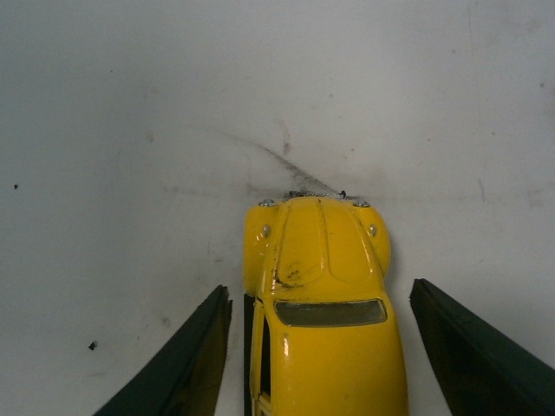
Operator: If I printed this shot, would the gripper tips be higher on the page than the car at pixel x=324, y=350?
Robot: Yes.
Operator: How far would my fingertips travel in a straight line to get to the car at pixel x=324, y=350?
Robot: 0.020 m.
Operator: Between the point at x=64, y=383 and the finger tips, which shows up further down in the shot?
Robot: The point at x=64, y=383.
